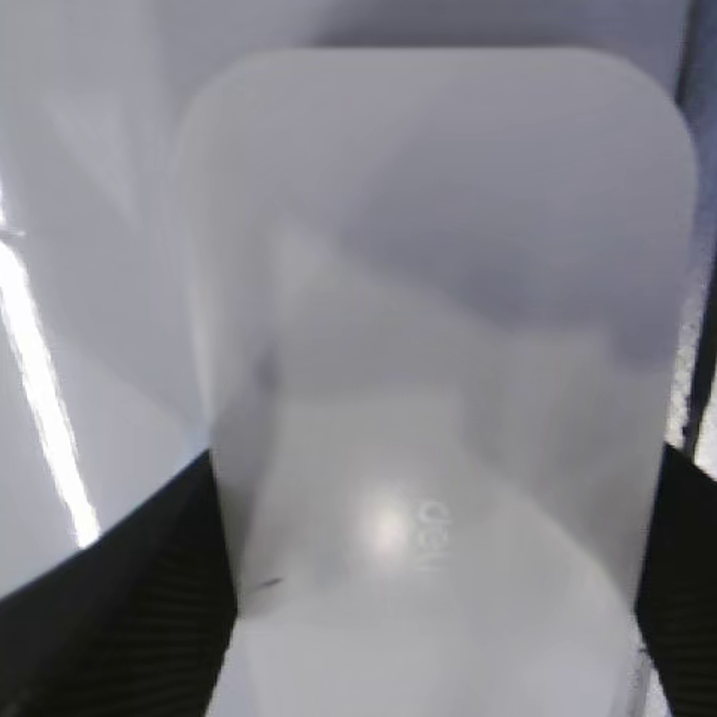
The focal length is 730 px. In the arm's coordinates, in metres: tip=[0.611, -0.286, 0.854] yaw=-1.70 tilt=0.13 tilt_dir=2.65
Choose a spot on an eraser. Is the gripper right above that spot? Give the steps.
Eraser: pixel (438, 345)
Going straight down, the gripper lands at: (432, 485)
Offset right in the image ≈ 0.000 m
Offset up in the image ≈ 0.035 m
Image right, in the arm's axes = (cos(yaw), sin(yaw)) = (cos(-1.70), sin(-1.70)) = (-0.129, -0.992)
Image up, in the arm's axes = (-sin(yaw), cos(yaw)) = (0.992, -0.129)
Move = offset right × image right + offset up × image up = 0.000 × (-0.129, -0.992) + 0.035 × (0.992, -0.129) = (0.035, -0.005) m
New position = tip + move = (0.611, -0.286) + (0.035, -0.005) = (0.646, -0.291) m
Distance to move = √(0.035² + (-0.005)²) = 0.035 m
Lined up (within 0.02 m)? 0.035 ≥ 0.02, so no
